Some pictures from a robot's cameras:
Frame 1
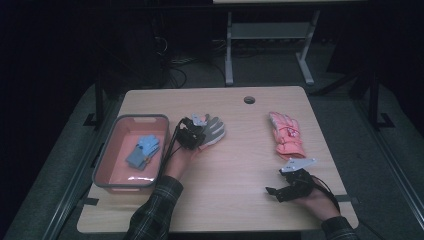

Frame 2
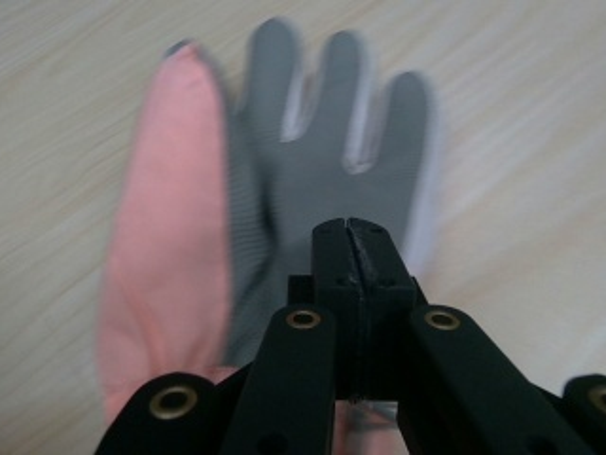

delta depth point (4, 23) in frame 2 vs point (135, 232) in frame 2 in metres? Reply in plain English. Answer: Around 0.127 m deeper.
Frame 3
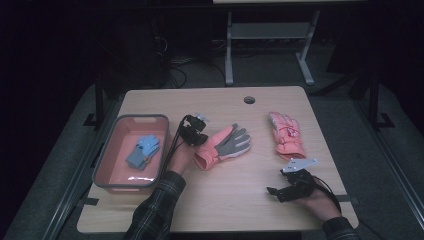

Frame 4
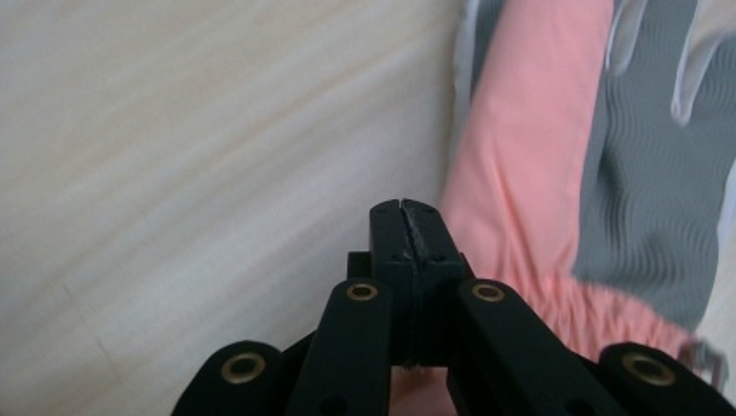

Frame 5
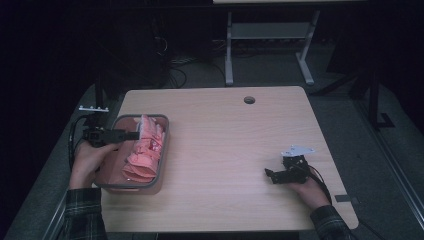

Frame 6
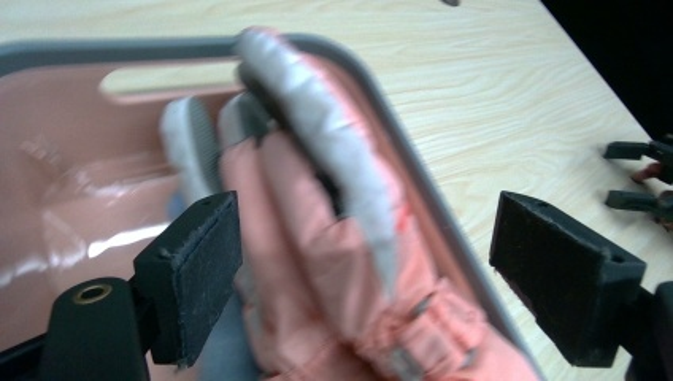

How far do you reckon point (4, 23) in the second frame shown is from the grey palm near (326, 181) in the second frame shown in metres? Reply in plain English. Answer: Roughly 0.235 m.
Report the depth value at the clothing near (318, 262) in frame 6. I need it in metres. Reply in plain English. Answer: Maybe 0.140 m.
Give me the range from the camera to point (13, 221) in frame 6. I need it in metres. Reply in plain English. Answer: Depth: 0.170 m.
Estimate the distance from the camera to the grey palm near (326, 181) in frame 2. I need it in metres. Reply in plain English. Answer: The depth is 0.139 m.
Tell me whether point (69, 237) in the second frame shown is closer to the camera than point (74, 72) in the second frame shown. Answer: Yes.
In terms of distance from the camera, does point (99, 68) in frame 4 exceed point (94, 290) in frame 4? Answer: Yes.
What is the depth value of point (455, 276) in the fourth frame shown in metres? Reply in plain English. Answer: Roughly 0.079 m from the viewpoint.
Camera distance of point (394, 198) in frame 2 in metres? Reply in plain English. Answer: Somewhere near 0.138 m.
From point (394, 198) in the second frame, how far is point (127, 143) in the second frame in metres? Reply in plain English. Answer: They're about 0.130 m apart.
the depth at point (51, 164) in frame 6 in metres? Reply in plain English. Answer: Approximately 0.183 m.
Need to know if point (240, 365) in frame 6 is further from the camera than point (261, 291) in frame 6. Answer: Yes.
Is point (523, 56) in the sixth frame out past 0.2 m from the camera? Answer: Yes.
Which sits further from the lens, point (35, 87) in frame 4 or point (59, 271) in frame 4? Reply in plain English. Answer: Probably point (35, 87) in frame 4.
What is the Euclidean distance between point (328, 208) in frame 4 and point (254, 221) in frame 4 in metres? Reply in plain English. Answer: Straight line: 0.030 m.
